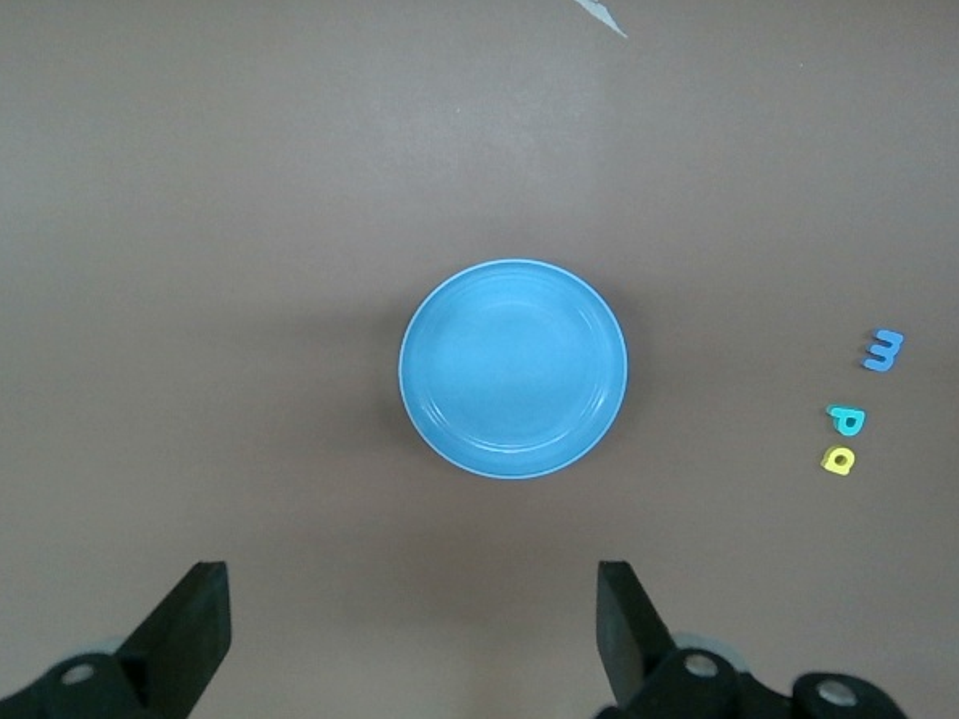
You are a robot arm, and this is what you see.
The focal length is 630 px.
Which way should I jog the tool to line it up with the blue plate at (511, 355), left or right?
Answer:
Right
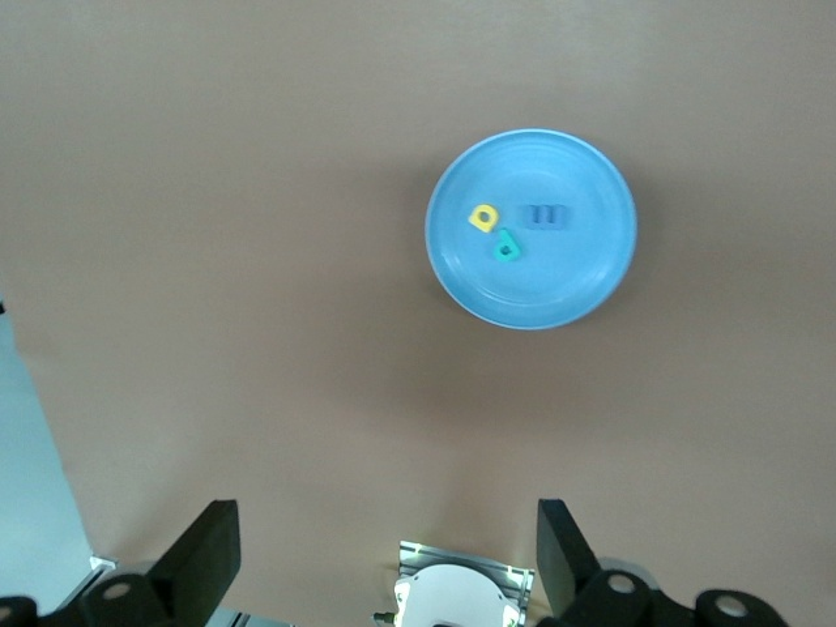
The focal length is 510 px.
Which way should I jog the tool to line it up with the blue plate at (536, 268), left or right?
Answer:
Right
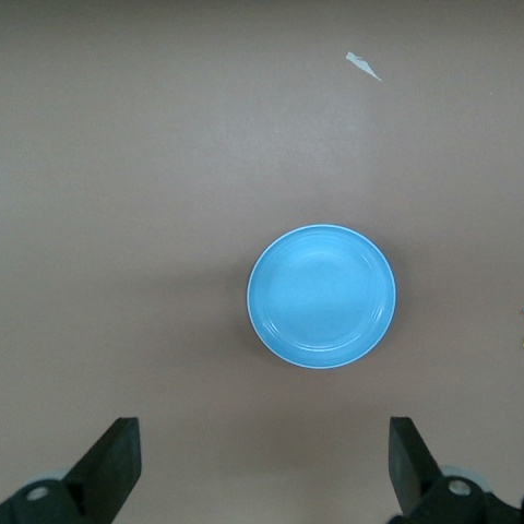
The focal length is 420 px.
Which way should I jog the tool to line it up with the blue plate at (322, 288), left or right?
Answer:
Right
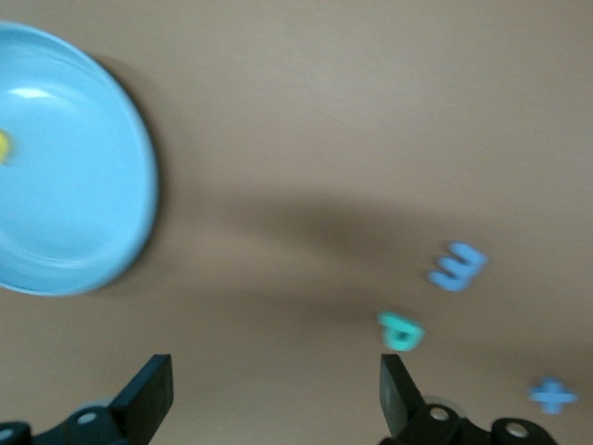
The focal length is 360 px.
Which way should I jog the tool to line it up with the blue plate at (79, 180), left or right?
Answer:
Left
